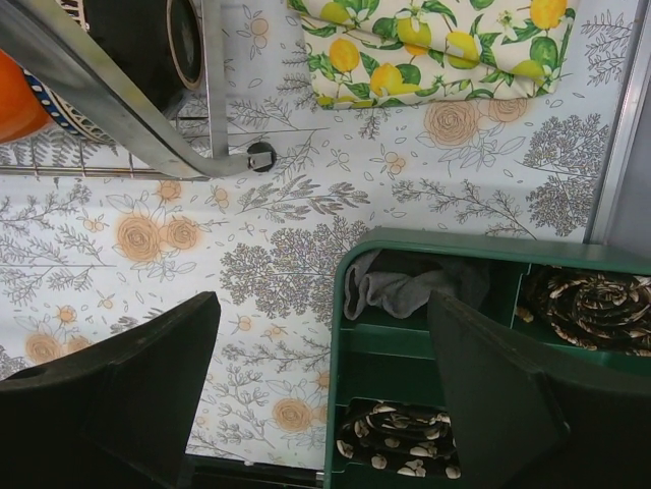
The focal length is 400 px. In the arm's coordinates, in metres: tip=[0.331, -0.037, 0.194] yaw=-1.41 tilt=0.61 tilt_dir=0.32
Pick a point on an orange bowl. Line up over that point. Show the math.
Orange bowl: at (23, 116)
Going straight down, the gripper lands at: (350, 213)
Gap right in the picture: about -0.179 m
Gap up in the picture: about 0.071 m
Picture right, in the arm's axes = (cos(yaw), sin(yaw)) = (cos(-1.41), sin(-1.41)) = (0.160, -0.987)
Picture up, in the arm's axes = (-sin(yaw), cos(yaw)) = (0.987, 0.160)
Move = gap right * picture right + gap up * picture up = -0.179 * (0.160, -0.987) + 0.071 * (0.987, 0.160) = (0.041, 0.188) m
Goal = tip + move = (0.331, -0.037) + (0.041, 0.188) = (0.372, 0.151) m
Distance to move = sqrt(0.041^2 + 0.188^2) = 0.192 m
Lined up before the move (within 0.02 m)? 0.192 >= 0.02, so no
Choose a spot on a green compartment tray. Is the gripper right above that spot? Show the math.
Green compartment tray: at (382, 351)
Going straight down, the gripper lands at: (350, 213)
Gap right in the picture: about 0.032 m
Gap up in the picture: about -0.122 m
Picture right, in the arm's axes = (cos(yaw), sin(yaw)) = (cos(-1.41), sin(-1.41)) = (0.160, -0.987)
Picture up, in the arm's axes = (-sin(yaw), cos(yaw)) = (0.987, 0.160)
Move = gap right * picture right + gap up * picture up = 0.032 * (0.160, -0.987) + (-0.122) * (0.987, 0.160) = (-0.115, -0.051) m
Goal = tip + move = (0.331, -0.037) + (-0.115, -0.051) = (0.216, -0.088) m
Distance to move = sqrt((-0.115)^2 + (-0.051)^2) = 0.126 m
Lined up (within 0.02 m)? 0.126 >= 0.02, so no
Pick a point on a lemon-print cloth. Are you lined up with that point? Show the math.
Lemon-print cloth: at (380, 53)
Going straight down, the gripper lands at: (350, 213)
Gap right in the picture: about 0.020 m
Gap up in the picture: about 0.115 m
Picture right, in the arm's axes = (cos(yaw), sin(yaw)) = (cos(-1.41), sin(-1.41)) = (0.160, -0.987)
Picture up, in the arm's axes = (-sin(yaw), cos(yaw)) = (0.987, 0.160)
Move = gap right * picture right + gap up * picture up = 0.020 * (0.160, -0.987) + 0.115 * (0.987, 0.160) = (0.117, -0.001) m
Goal = tip + move = (0.331, -0.037) + (0.117, -0.001) = (0.448, -0.038) m
Distance to move = sqrt(0.117^2 + (-0.001)^2) = 0.117 m
Lined up (within 0.02 m)? 0.117 >= 0.02, so no
